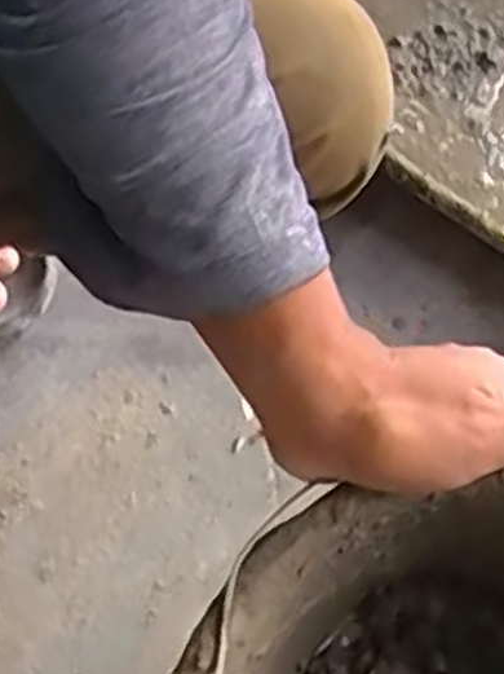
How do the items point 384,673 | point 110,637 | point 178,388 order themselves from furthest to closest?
1. point 178,388
2. point 110,637
3. point 384,673

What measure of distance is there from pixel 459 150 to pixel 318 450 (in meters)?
0.363

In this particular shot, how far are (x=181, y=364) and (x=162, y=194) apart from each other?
300 mm

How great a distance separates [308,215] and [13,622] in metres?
0.330

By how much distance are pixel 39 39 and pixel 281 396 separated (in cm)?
15.8

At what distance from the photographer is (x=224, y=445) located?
0.597 meters

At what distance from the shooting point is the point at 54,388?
2.074 ft

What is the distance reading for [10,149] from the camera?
1.304 feet

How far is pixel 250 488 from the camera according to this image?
0.581m

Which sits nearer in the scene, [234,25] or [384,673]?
[234,25]

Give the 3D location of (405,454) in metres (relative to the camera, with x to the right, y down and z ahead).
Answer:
(0.056, 0.042, 0.336)

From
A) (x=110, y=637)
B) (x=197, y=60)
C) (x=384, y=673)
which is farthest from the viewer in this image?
(x=110, y=637)

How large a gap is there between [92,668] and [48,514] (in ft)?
0.307

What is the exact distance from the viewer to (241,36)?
0.349 meters

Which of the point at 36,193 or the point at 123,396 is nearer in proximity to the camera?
the point at 36,193

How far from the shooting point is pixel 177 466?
0.597 meters

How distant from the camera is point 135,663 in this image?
0.543 m

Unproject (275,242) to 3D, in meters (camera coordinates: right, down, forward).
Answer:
(0.009, -0.036, 0.342)

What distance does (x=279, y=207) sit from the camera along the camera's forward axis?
0.344m

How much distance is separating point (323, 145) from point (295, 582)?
18.2cm

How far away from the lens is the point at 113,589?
56.3 centimetres

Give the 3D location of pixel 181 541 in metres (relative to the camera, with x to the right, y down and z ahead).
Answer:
(-0.040, 0.118, 0.571)

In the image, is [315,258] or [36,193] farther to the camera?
[36,193]
